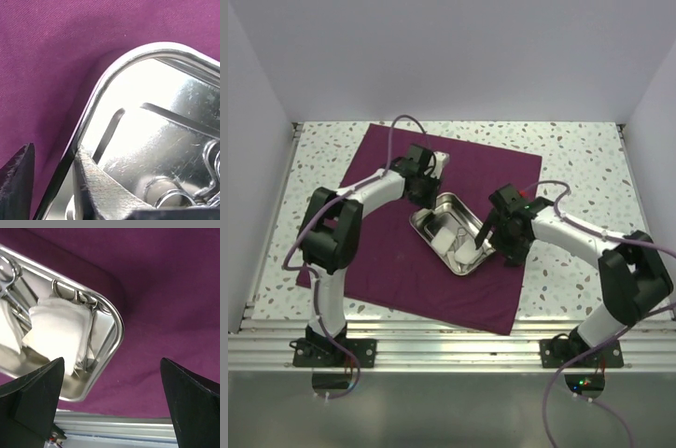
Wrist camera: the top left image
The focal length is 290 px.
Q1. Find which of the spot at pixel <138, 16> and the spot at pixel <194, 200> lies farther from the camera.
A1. The spot at pixel <194, 200>.

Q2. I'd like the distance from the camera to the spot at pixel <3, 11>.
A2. About 5 inches.

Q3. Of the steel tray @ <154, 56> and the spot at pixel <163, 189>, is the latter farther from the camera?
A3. Yes.

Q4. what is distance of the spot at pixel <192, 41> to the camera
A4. About 6 inches.

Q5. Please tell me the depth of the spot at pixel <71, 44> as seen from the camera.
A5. About 6 inches.

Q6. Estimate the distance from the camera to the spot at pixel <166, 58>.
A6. About 6 inches.

